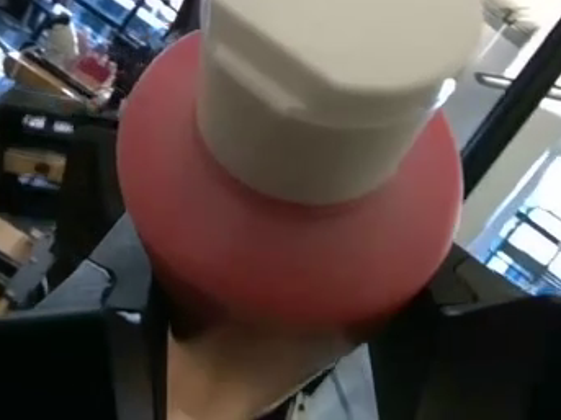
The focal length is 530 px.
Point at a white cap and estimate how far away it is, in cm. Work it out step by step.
Pixel: (344, 20)
Opposite edges: (204, 33), (453, 76)
Apparent size = sqrt((453 - 204)^2 + (76 - 33)^2) = 253 px
Actual size: about 2.7 cm
Depth = focal length * actual size / apparent size = 530 * 2.7 / 253 = 5.7 cm
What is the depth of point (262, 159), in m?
0.065
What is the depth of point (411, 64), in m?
0.055
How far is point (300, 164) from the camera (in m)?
0.063
